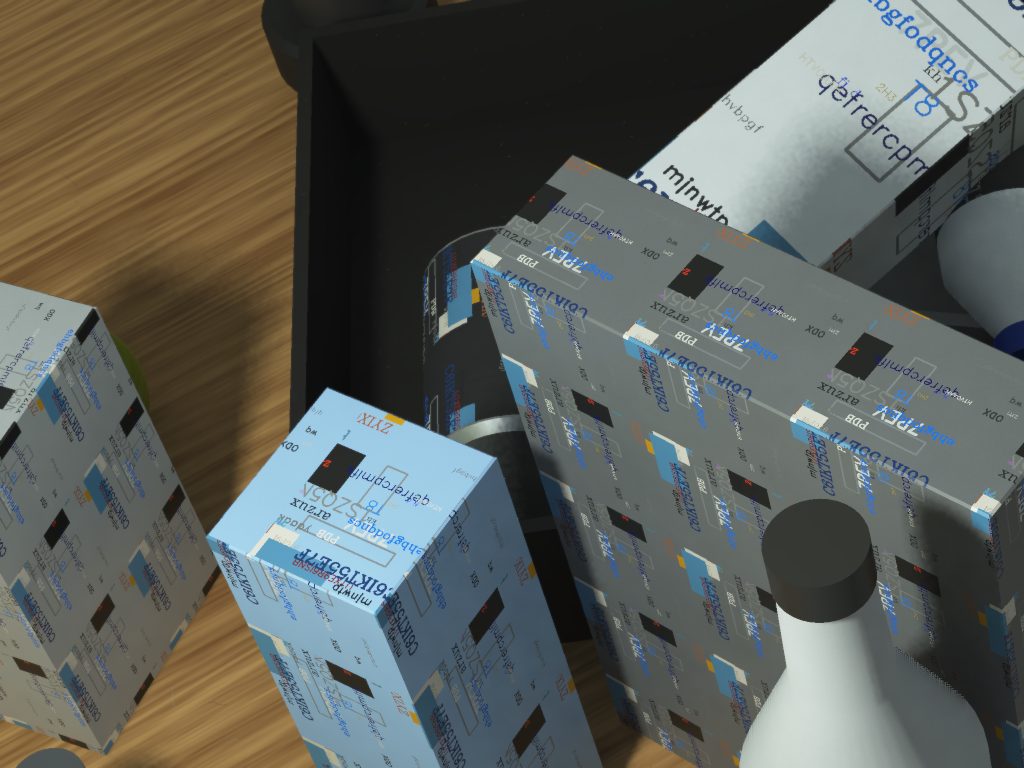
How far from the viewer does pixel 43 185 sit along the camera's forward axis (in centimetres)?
140.4

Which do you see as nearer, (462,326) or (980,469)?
(980,469)

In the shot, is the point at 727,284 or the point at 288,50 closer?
the point at 727,284

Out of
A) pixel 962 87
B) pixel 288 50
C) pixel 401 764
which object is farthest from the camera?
pixel 288 50

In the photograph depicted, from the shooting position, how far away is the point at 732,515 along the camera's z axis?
3.100 feet

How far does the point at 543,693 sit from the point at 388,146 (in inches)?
15.48

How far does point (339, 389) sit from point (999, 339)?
0.284m

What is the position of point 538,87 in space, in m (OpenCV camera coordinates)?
(0.012, -0.135, 1.346)

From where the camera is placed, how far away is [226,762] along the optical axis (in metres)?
1.171

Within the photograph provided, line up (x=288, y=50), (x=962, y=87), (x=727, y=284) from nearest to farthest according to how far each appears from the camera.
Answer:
(x=727, y=284) → (x=962, y=87) → (x=288, y=50)

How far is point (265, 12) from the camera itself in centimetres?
139.8

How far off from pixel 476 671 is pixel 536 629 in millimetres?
36

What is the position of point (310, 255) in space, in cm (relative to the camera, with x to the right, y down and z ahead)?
(-8.5, -5.4, 123.8)

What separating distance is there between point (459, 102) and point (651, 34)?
0.314ft

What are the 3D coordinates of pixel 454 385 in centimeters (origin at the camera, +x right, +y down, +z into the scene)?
(-2.3, 0.1, 117.5)

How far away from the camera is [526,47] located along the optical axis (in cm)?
132.7

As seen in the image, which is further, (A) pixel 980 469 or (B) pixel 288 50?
(B) pixel 288 50

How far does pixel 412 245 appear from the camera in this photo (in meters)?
1.325

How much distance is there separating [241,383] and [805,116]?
30.1cm

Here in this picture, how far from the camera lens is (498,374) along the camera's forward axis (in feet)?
3.831

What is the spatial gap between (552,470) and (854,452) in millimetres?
177

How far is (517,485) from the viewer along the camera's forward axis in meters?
1.180

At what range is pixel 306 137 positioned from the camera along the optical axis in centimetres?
127.9
